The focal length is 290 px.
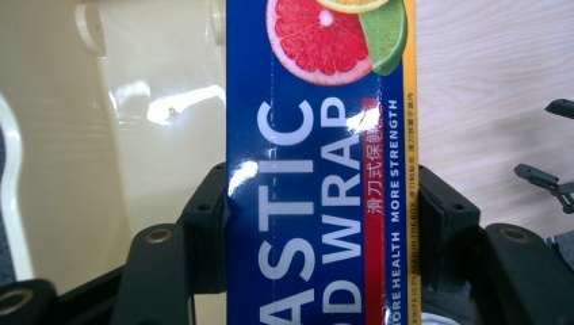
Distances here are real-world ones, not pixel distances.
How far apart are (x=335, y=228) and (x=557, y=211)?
0.563 metres

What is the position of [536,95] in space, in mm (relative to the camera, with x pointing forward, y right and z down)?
(435, 372, -100)

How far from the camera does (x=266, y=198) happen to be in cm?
8.0

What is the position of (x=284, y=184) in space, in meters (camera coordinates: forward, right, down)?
(0.080, -0.001, 0.006)

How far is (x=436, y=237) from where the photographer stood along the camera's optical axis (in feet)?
0.239

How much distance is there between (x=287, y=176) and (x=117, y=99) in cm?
32.8

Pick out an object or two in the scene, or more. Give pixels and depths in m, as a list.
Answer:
- box (318, 168): 0.080 m

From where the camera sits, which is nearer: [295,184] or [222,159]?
[295,184]

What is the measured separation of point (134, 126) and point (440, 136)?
0.397m

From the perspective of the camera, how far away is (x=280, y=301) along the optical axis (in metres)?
0.077

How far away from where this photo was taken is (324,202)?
0.080m

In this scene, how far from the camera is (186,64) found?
1.127 feet

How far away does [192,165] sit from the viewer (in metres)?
0.353

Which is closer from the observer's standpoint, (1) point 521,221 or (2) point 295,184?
(2) point 295,184

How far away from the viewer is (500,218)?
440 millimetres

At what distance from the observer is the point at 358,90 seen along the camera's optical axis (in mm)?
81

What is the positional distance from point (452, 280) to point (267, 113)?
6.4 centimetres

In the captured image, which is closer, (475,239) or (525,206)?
(475,239)
